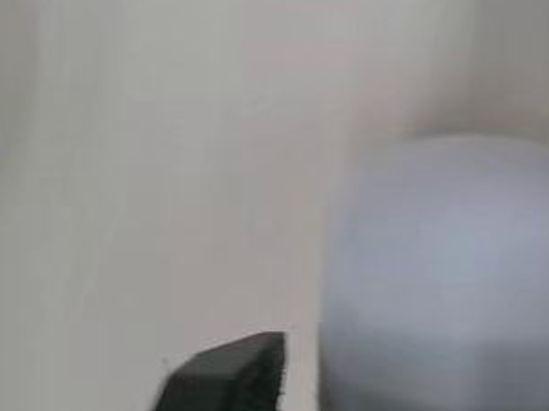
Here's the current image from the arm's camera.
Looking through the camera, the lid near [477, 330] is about 76 millimetres away.
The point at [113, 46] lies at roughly 154 millimetres from the camera.
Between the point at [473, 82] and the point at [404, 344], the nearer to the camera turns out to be the point at [404, 344].
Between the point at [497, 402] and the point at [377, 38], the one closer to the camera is the point at [497, 402].
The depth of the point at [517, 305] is 76 millimetres.
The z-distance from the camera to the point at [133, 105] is 151 millimetres.
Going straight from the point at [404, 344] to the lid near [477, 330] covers 8 millimetres.
